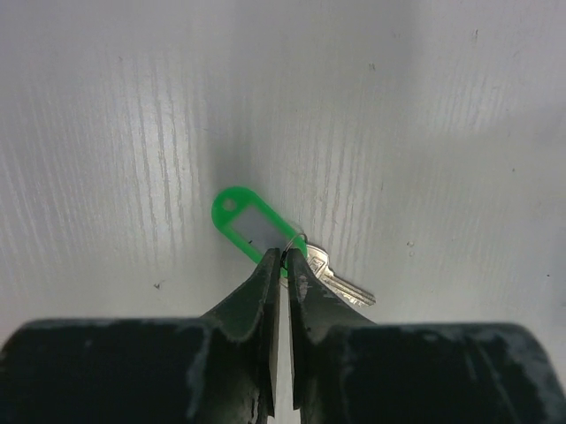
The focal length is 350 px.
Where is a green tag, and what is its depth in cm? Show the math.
Position in the image: (242, 216)
Edges: (240, 249), (274, 212)
Apparent span = √((274 − 240)² + (249 − 212)²) = 50 px
Physical span ≈ 2.2 cm
Distance = focal length × physical span ÷ apparent span = 350 × 2.2 ÷ 50 = 15.4 cm
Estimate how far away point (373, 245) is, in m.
0.159
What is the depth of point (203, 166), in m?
0.137
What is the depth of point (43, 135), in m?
0.125
